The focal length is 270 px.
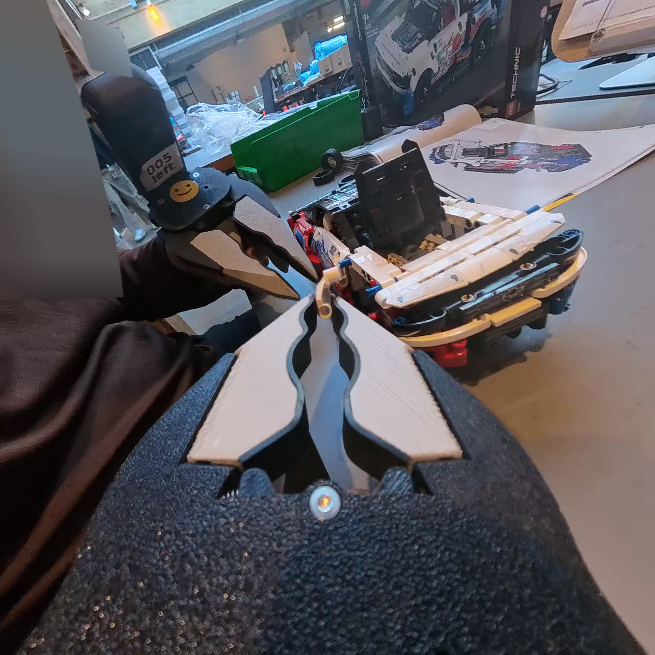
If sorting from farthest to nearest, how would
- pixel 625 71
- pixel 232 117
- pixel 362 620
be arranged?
pixel 232 117 > pixel 625 71 > pixel 362 620

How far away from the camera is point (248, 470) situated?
0.061m

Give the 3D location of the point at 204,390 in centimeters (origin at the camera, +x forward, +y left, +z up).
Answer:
(8.1, 3.6, -1.8)

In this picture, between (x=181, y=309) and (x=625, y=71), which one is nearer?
(x=181, y=309)

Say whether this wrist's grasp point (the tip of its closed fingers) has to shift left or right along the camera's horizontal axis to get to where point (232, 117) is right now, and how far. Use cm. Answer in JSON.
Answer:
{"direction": "left", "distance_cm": 32.2}

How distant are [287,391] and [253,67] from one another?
21.643 ft

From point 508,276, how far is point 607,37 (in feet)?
1.562

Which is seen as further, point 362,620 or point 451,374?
point 451,374

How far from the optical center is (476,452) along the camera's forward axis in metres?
0.065

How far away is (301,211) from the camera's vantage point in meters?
0.335

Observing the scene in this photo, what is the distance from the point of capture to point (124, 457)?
0.653ft

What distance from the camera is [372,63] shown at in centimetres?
64.1

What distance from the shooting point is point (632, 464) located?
0.116 meters

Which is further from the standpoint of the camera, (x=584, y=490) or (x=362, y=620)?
(x=584, y=490)

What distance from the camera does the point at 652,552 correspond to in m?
0.098

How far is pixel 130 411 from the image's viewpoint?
21.5cm

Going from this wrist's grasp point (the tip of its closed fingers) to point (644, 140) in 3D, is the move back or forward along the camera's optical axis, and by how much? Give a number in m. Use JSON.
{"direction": "forward", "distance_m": 0.124}

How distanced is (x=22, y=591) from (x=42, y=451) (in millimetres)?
73

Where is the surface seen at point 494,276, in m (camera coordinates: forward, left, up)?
(0.137, -0.083, 0.025)

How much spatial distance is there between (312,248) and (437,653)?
0.268m

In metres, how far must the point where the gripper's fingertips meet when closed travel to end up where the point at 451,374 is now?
0.092

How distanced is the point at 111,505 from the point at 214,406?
2.8cm

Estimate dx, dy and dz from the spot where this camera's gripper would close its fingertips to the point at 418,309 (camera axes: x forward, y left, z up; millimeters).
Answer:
(-14, -46, -5)

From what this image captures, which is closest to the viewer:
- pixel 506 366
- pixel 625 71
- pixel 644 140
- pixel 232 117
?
pixel 506 366

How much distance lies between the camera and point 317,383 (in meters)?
0.202

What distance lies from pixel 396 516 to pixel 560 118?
1.910ft

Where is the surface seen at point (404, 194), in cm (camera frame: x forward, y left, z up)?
(17.8, -5.0, 8.7)
